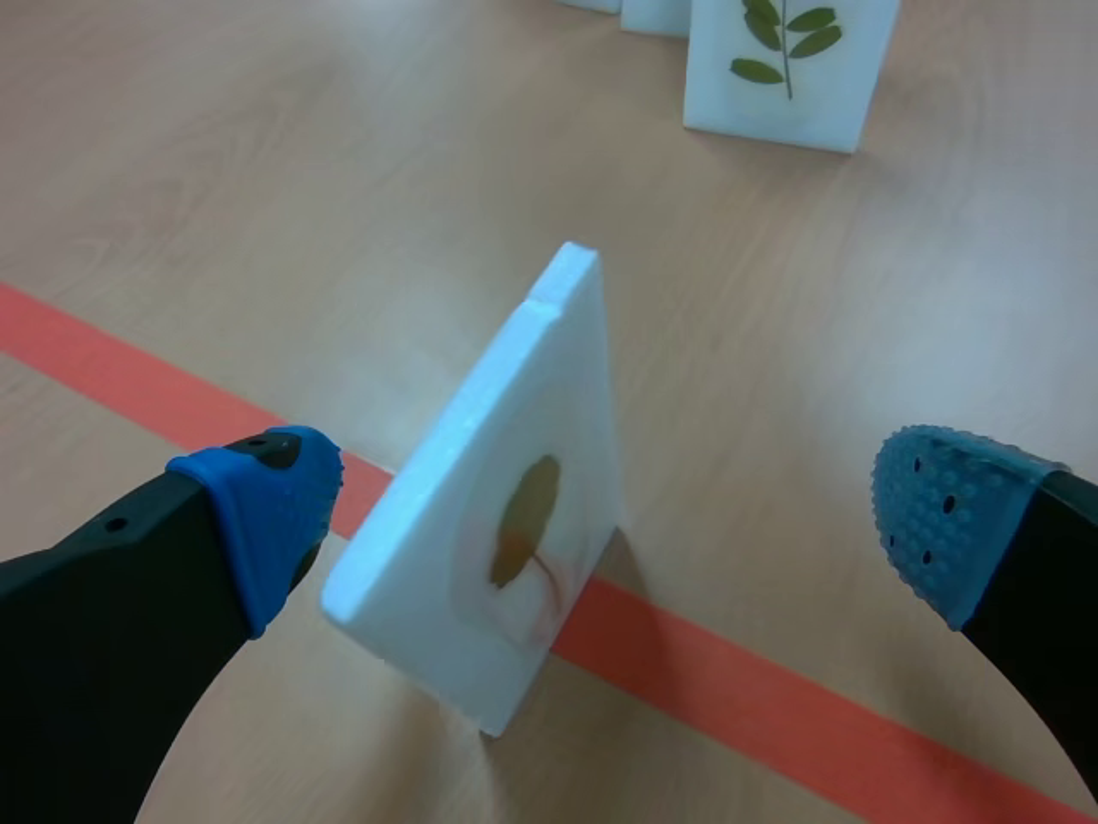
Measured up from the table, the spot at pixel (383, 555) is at 3.3 inches.
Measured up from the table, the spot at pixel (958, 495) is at 2.7 inches.
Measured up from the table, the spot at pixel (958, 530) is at 2.6 inches.
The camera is 5.9 inches above the table.
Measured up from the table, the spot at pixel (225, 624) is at 2.5 inches.
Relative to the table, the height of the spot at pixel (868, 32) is 1.5 inches.
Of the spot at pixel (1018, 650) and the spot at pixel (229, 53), the spot at pixel (1018, 650) is higher.
